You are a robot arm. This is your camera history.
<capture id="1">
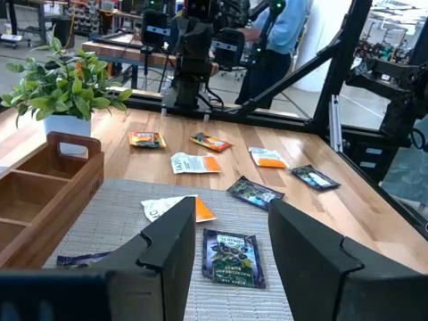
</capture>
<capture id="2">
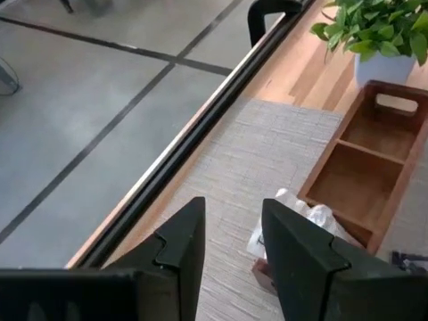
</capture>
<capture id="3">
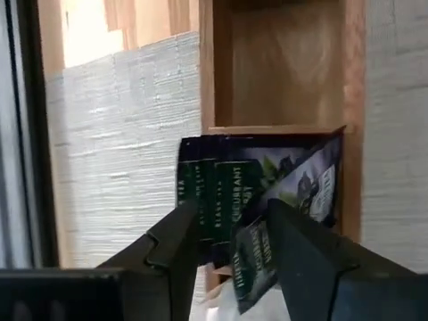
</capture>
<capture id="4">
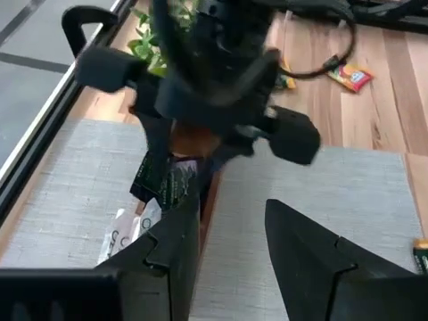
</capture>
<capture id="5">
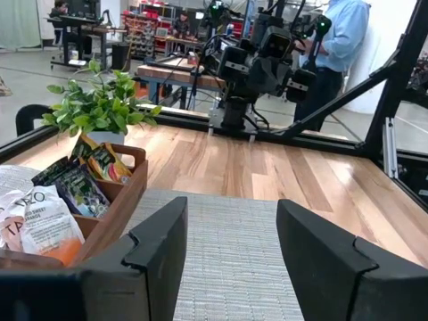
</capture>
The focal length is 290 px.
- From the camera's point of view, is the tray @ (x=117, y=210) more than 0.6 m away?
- nope
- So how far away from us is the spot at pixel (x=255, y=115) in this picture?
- 0.832 m
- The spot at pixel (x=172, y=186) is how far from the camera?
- 0.471 m
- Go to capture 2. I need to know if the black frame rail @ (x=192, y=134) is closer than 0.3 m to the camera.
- nope
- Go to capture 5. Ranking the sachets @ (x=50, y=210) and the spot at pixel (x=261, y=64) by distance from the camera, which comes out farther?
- the spot at pixel (x=261, y=64)
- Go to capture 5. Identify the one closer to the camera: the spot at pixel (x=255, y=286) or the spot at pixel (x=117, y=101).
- the spot at pixel (x=255, y=286)
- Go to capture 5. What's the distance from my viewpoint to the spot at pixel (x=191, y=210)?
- 0.412 m
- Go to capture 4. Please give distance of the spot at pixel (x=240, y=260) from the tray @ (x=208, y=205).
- 0.074 m
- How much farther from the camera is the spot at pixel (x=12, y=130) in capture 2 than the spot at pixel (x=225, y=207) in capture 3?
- 2.028 m
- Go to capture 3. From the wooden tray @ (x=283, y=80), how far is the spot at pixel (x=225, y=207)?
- 0.094 m
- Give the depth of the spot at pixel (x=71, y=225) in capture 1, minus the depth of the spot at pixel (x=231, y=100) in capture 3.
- 0.138 m
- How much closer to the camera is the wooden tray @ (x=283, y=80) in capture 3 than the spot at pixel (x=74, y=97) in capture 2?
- 2.049 m
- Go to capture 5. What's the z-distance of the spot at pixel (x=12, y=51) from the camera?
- 4.958 m
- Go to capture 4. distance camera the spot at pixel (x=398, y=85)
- 0.496 m
